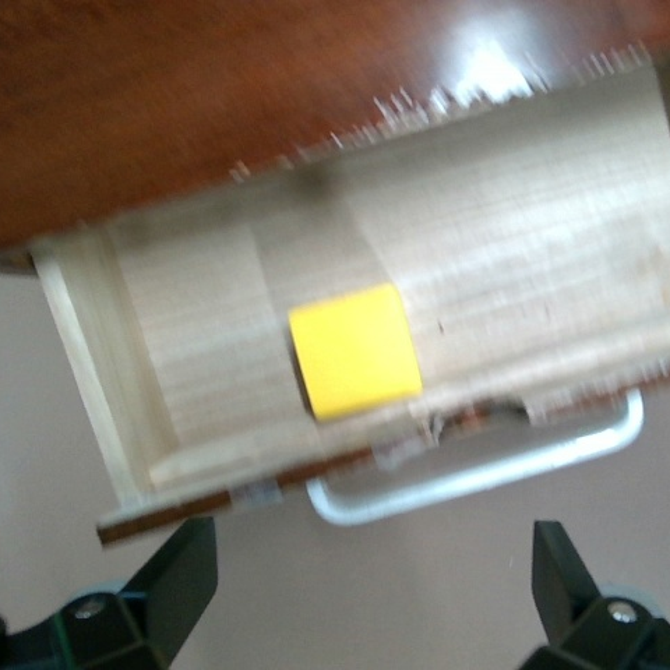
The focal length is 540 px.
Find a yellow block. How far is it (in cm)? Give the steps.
Location: (353, 351)
Edges: (296, 369), (410, 338)
Apparent size = √((410 − 296)² + (369 − 338)²) = 118 px
Actual size ≈ 5.5 cm
Distance from the camera = focal length × actual size / apparent size = 540 × 5.5 / 118 = 25.2 cm
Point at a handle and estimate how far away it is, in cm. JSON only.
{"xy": [485, 479], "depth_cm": 27.0}
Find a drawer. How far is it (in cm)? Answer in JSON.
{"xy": [553, 267], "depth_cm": 28.2}
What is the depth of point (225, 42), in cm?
19.4
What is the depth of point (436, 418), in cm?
24.0
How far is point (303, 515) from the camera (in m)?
0.410
